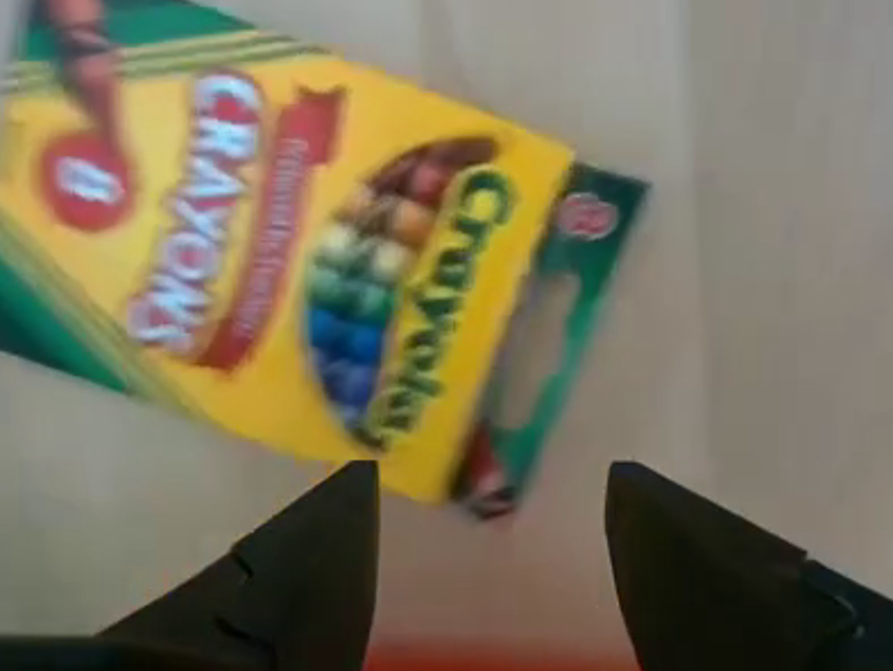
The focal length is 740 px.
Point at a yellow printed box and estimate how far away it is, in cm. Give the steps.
Location: (264, 216)
Endpoints: (175, 407), (310, 46)
Size in pixels = sqrt((310 - 175)**2 + (407 - 46)**2) = 385 px
True size ~ 7.1 cm
Depth = focal length * true size / size in pixels = 740 * 7.1 / 385 = 13.6 cm
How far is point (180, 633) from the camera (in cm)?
5.8
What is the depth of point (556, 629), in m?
0.157
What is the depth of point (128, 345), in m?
0.139
